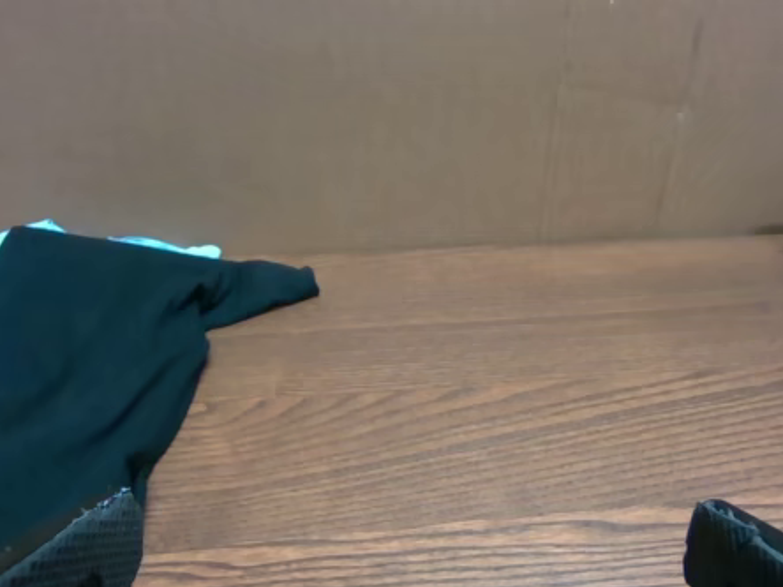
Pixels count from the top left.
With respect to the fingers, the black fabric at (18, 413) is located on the left.
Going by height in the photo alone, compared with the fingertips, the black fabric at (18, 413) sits higher.
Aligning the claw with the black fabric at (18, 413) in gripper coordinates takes 24.8 cm to the left and 13.6 cm down.
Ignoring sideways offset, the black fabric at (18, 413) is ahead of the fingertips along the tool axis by 21.9 cm.
